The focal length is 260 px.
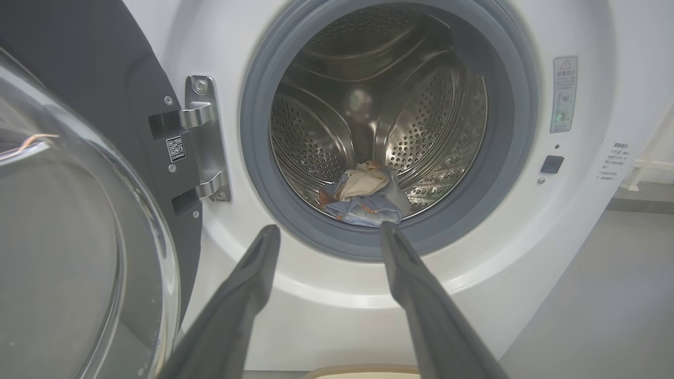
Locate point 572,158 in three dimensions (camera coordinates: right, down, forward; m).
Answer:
(0.279, -0.029, 0.293)

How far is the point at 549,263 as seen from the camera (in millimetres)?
351

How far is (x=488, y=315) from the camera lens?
398mm

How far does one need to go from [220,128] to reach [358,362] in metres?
0.439

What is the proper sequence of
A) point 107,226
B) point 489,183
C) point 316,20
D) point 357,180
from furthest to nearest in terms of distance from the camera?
1. point 357,180
2. point 489,183
3. point 316,20
4. point 107,226

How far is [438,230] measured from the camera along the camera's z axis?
35.0 centimetres

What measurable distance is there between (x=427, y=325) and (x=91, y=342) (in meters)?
0.237

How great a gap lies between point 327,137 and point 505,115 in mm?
371

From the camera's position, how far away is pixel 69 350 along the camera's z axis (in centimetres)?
15.8

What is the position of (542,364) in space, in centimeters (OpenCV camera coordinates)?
(43.6, 38.2, 51.7)

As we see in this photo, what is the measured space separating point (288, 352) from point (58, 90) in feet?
1.485

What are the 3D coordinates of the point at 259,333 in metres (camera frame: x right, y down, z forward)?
(-0.120, 0.237, 0.402)

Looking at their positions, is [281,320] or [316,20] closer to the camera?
[316,20]

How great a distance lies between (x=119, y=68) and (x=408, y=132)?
54.6 centimetres

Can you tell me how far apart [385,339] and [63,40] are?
1.622ft

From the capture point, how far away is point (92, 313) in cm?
16.9

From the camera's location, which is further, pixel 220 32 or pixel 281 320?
pixel 281 320

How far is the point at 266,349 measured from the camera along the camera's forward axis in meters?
0.422

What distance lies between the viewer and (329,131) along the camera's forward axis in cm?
58.7

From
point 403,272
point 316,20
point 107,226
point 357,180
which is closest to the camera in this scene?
point 403,272

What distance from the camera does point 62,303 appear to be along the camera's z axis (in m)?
0.149

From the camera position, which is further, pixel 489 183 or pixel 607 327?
pixel 607 327

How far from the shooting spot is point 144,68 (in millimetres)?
179
